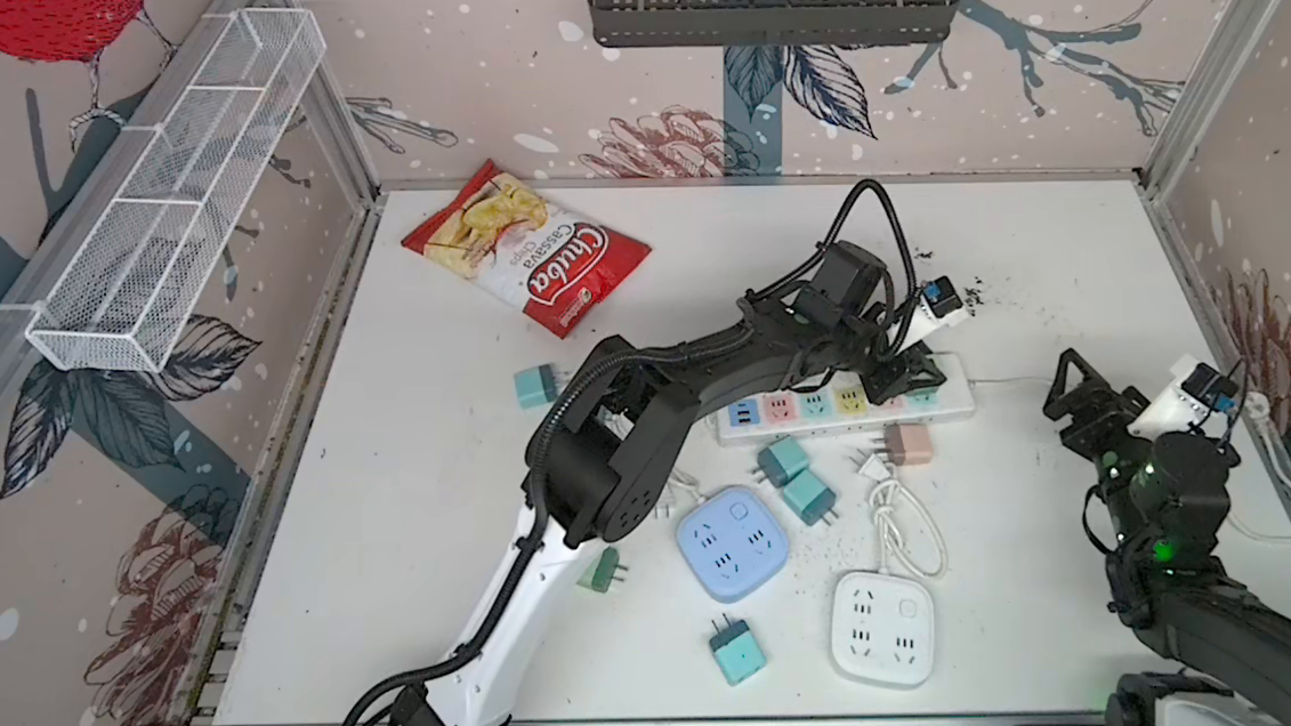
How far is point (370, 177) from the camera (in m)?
1.26
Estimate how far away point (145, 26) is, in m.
0.83
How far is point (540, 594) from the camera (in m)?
0.62
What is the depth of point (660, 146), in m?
1.24
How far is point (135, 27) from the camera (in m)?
0.82
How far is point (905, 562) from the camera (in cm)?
86.5
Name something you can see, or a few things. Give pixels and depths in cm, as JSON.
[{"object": "blue square socket cube", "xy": [735, 547], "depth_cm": 85.6}, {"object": "white wire mesh shelf", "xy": [109, 313], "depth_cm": 70.4}, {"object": "teal plug adapter front", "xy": [737, 653], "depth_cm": 80.1}, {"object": "white square socket cube", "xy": [884, 622], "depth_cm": 80.7}, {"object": "red Chuba chips bag", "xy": [559, 266], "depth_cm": 108.4}]
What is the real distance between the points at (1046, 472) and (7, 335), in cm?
97.6
